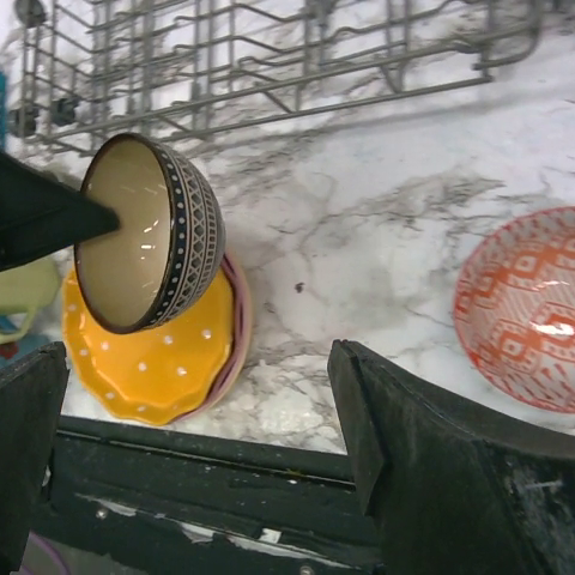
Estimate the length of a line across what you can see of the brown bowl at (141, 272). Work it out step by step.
Real span ≈ 9.5 cm
Edges: (140, 329), (161, 144)
Span in the image = √((161 − 140)² + (329 − 144)²) = 186 px
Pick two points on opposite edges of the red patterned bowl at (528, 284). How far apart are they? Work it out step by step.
Real span ≈ 11.1 cm
Edges: (526, 216), (526, 403)
Span in the image = 403 − 216 = 187 px
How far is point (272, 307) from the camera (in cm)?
42.5
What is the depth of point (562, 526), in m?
0.06
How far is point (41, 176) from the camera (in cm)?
27.3
